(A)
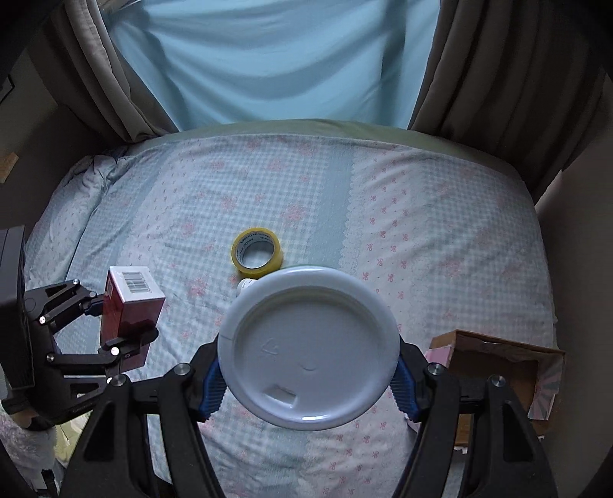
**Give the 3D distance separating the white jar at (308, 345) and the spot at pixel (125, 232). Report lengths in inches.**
approx. 26.9 inches

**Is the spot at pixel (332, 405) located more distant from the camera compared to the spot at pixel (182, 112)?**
no

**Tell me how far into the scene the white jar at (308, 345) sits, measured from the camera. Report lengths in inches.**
approx. 2.8 inches

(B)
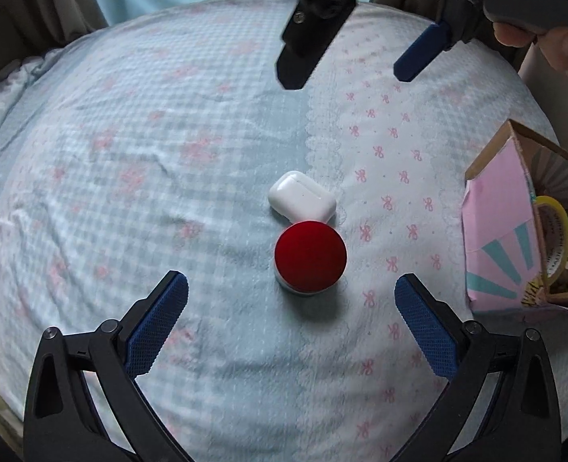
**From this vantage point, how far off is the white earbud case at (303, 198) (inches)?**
approx. 8.9 inches

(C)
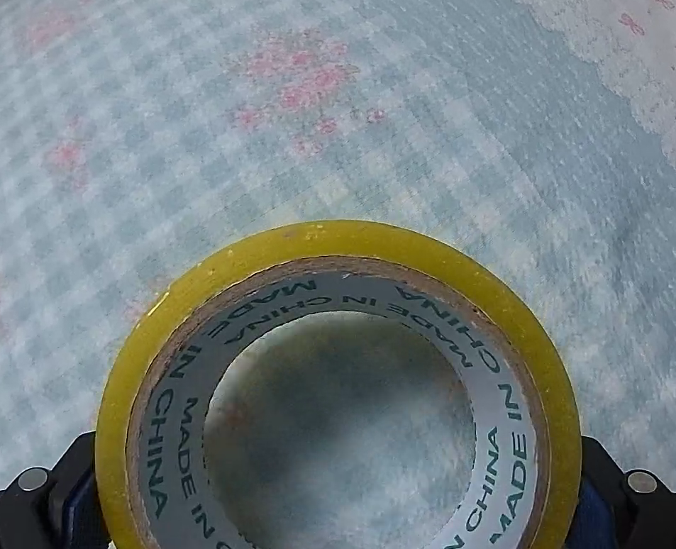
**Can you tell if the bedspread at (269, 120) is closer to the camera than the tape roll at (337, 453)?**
no

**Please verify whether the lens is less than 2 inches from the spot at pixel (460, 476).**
no

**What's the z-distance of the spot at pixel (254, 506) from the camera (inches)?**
approx. 4.6 inches

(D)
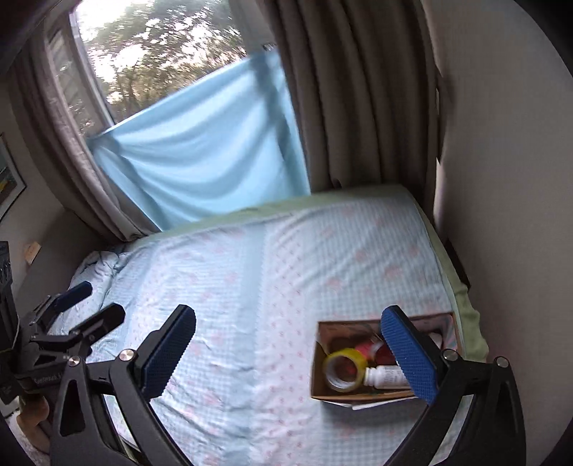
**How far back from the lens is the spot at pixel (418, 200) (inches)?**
approx. 32.3 inches

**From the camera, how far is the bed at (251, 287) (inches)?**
approx. 26.2 inches

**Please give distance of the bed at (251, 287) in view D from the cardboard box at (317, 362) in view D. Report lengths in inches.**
approx. 13.2 inches

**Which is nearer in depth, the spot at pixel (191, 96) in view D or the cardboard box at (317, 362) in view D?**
the cardboard box at (317, 362) in view D

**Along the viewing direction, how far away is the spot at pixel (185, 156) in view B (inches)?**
approx. 10.3 inches

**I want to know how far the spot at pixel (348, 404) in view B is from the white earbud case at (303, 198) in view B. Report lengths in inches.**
approx. 7.6 inches

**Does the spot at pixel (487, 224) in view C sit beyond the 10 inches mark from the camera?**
no

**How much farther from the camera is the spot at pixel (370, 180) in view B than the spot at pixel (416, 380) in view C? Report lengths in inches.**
4.7 inches

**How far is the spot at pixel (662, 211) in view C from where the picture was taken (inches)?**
approx. 5.6 inches

